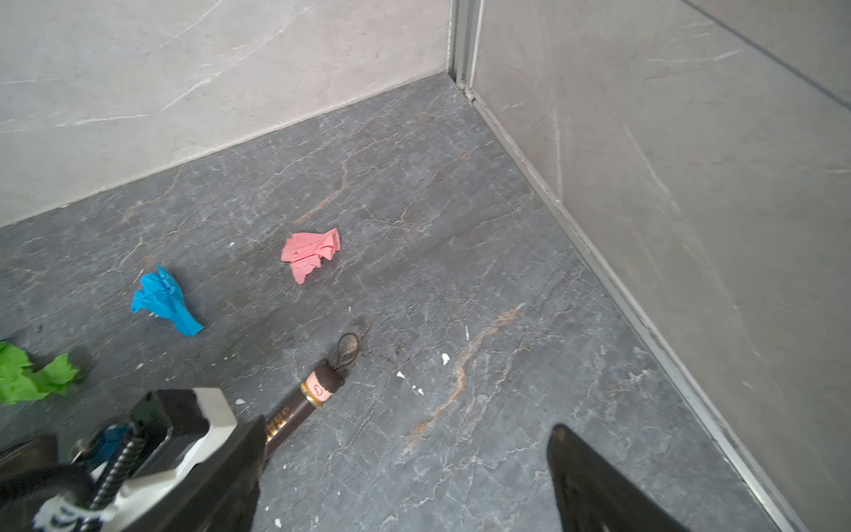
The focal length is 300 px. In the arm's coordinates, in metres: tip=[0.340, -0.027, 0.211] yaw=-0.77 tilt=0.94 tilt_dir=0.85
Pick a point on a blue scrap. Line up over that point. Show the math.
Blue scrap: pixel (158, 298)
Where the gripper would land: (418, 431)
Error right in the picture ≈ -0.281 m
Error up in the picture ≈ 0.123 m
Picture right, in the arm's axes = (cos(yaw), sin(yaw)) = (cos(-0.77), sin(-0.77)) = (0.718, -0.696)
Picture up, in the arm's axes = (-sin(yaw), cos(yaw)) = (0.696, 0.718)
Move = error right × picture right + error up × picture up = -0.281 × (0.718, -0.696) + 0.123 × (0.696, 0.718) = (-0.116, 0.284) m
Target = tip + move = (0.340, -0.027) + (-0.116, 0.284) = (0.224, 0.257) m
Length of the move = √((-0.116)² + 0.284²) = 0.307 m
Already lined up (within 0.02 m)? 0.307 ≥ 0.02, so no
